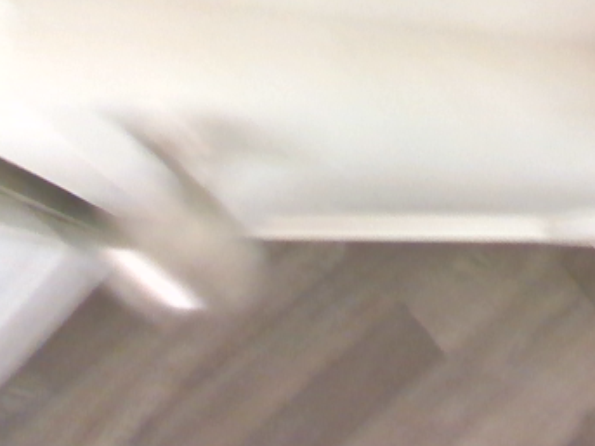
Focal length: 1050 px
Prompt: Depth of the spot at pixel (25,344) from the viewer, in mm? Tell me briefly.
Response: Measured from the camera, the spot at pixel (25,344) is 782 millimeters away.

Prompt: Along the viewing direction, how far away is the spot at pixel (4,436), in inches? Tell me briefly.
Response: Relative to the camera, the spot at pixel (4,436) sits at a depth of 36.1 inches.

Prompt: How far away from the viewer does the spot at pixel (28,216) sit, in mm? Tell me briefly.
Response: Measured from the camera, the spot at pixel (28,216) is 582 millimeters away.

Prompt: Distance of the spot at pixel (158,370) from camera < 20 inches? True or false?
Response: False

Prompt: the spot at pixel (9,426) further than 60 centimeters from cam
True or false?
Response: True

